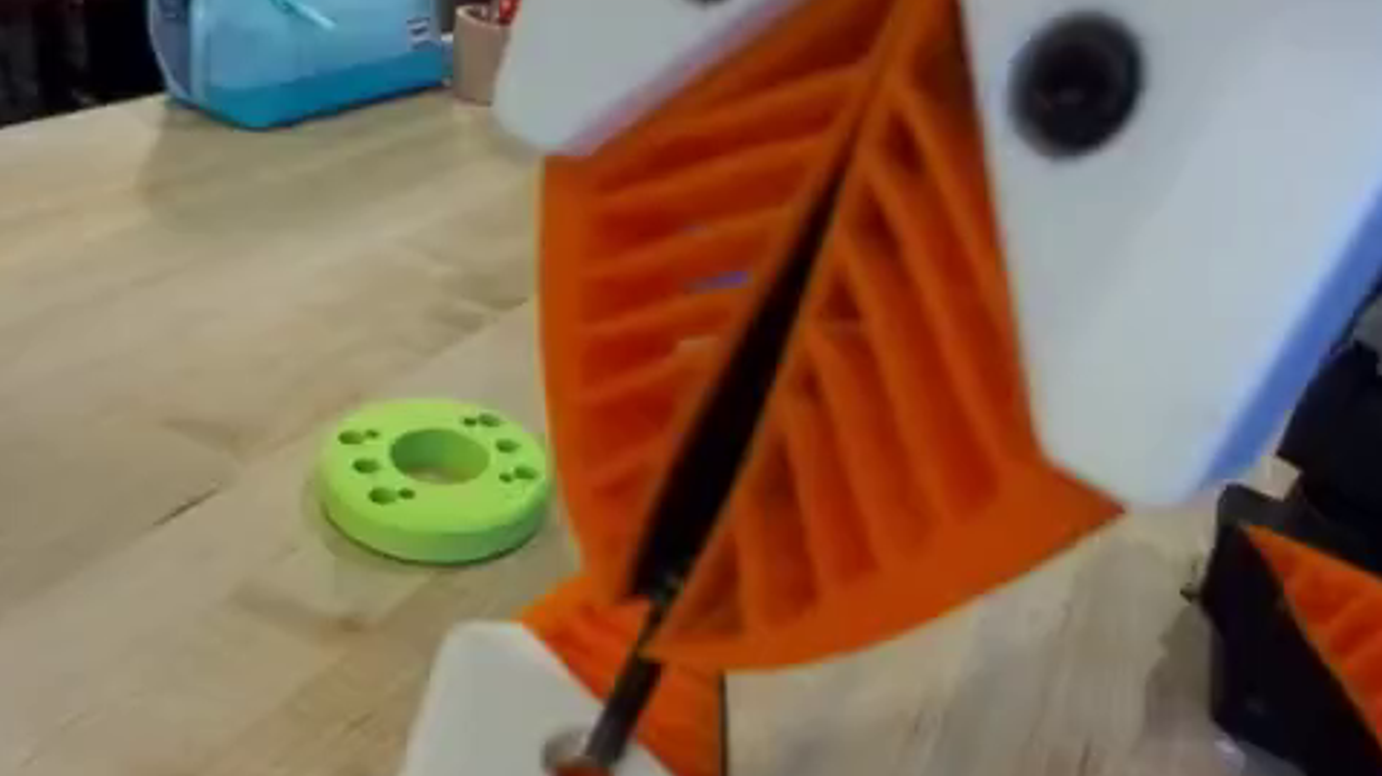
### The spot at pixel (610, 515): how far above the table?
~20.0 cm

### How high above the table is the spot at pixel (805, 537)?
~21.1 cm

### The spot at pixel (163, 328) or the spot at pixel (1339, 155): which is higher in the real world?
the spot at pixel (1339, 155)

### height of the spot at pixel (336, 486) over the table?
~1.9 cm

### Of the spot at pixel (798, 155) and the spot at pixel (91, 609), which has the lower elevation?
the spot at pixel (91, 609)

